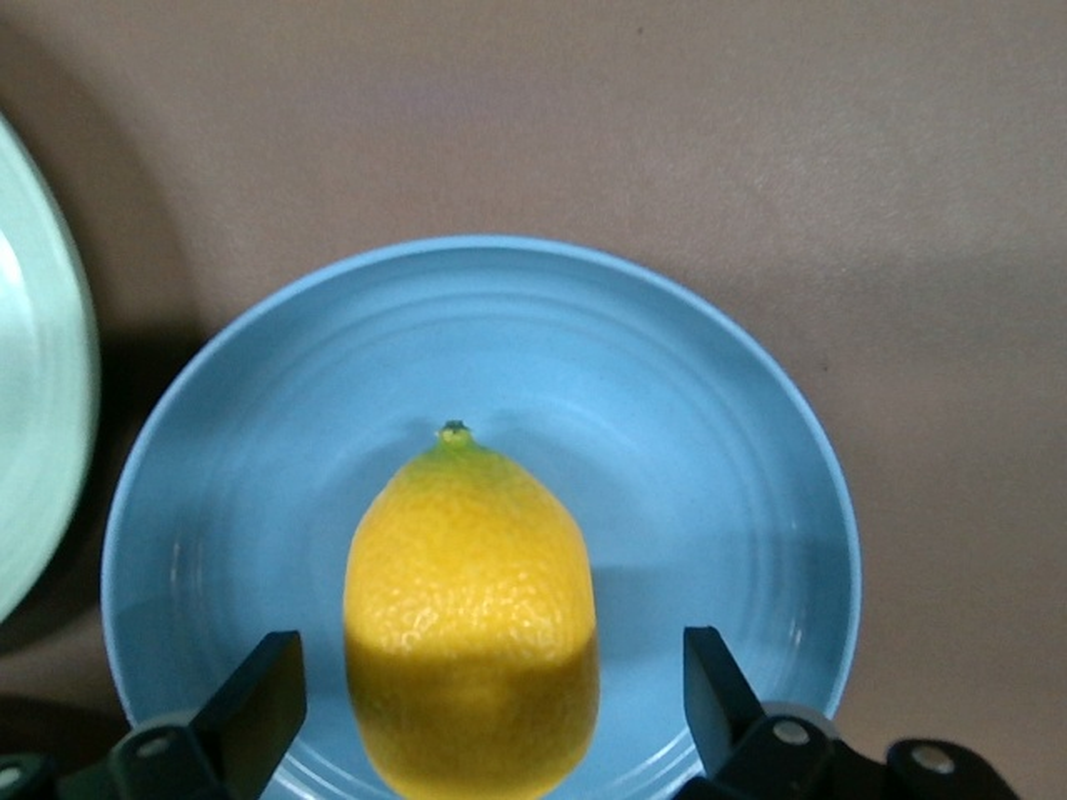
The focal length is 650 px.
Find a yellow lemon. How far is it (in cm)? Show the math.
Position in the image: (470, 634)
Opposite edges: (344, 610), (594, 610)
Span in pixels = 594 - 344 = 250 px
Real span ~ 5.5 cm
Depth = focal length * real span / span in pixels = 650 * 5.5 / 250 = 14.3 cm
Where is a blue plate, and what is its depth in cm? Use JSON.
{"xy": [701, 434], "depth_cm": 17.0}
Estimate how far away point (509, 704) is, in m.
0.131
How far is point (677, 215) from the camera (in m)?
0.171
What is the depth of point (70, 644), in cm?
18.5
